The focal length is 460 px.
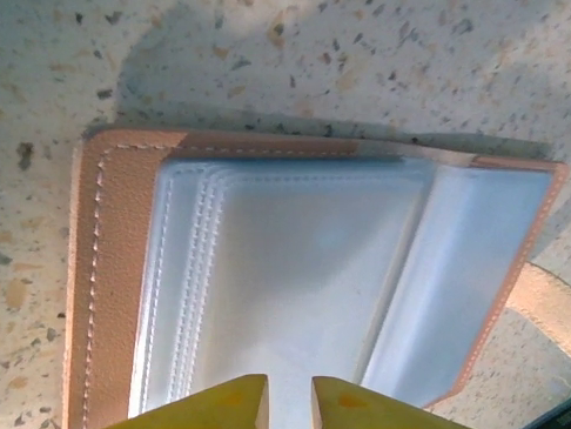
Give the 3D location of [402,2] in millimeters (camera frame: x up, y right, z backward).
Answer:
(44, 25, -97)

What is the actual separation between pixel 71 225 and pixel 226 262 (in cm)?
2.8

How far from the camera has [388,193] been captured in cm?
10.4

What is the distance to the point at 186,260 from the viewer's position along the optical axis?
0.08 meters

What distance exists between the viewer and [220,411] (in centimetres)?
7.2

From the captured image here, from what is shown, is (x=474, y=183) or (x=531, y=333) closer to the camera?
(x=474, y=183)

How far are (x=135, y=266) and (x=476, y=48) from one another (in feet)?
0.32

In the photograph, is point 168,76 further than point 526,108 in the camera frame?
No

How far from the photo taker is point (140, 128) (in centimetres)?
7.4

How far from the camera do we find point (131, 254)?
3.06 inches

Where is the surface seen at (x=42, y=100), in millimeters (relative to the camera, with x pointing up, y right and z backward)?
(17, -36, -67)

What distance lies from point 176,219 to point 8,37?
0.04m

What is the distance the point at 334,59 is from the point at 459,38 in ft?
0.13

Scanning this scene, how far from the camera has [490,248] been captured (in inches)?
5.79

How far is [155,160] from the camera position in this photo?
0.07 metres

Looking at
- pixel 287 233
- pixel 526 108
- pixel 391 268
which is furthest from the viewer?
pixel 526 108

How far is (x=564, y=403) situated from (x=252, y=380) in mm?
393

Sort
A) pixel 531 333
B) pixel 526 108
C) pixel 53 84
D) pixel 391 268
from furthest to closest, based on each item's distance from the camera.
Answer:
pixel 531 333 > pixel 526 108 > pixel 391 268 > pixel 53 84

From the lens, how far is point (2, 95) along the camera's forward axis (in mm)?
64

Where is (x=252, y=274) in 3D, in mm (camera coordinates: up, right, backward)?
(-12, -7, -91)

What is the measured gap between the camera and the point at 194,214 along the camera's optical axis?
7.9 cm

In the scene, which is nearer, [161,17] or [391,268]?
[161,17]

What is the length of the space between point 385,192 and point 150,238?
0.174 feet
